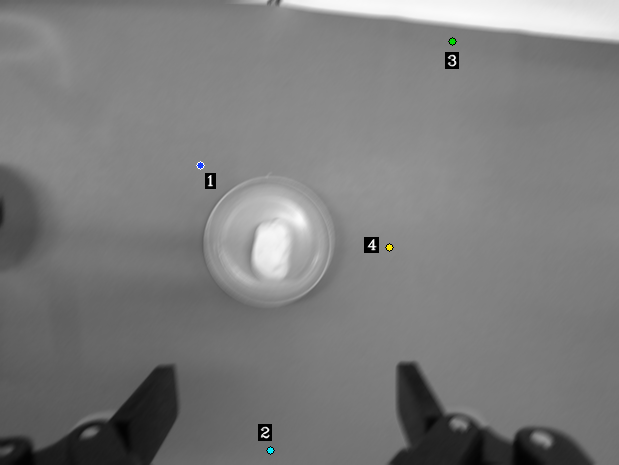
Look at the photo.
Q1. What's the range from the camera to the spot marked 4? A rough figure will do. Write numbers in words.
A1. sixty centimetres

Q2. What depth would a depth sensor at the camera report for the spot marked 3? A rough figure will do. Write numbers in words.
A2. fifty-eight centimetres

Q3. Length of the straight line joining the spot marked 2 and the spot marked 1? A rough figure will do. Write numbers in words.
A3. forty-eight centimetres

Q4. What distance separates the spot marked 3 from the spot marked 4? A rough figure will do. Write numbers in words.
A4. thirty-four centimetres

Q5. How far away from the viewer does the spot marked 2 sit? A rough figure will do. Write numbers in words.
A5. sixty-one centimetres

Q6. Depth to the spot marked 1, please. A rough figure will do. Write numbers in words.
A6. fifty-nine centimetres

